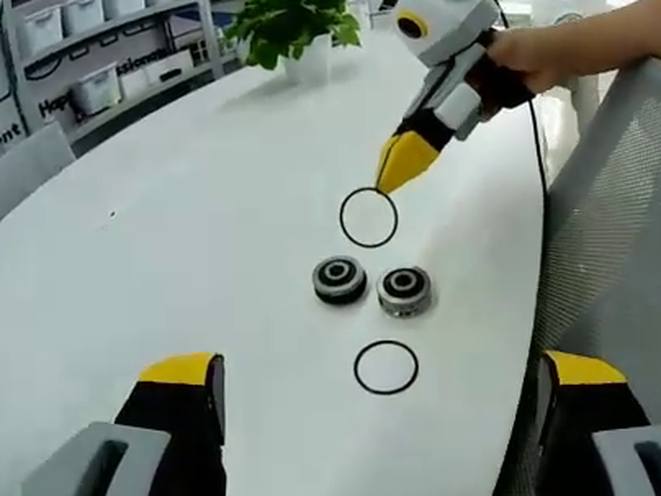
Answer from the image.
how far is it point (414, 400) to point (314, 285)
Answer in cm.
12 cm.
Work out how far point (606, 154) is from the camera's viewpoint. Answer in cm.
23 cm.
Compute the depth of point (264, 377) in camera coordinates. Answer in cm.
24 cm.
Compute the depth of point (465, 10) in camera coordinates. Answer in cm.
20 cm.
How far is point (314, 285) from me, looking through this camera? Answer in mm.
282 mm.
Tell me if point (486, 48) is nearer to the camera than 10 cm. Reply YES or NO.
NO.
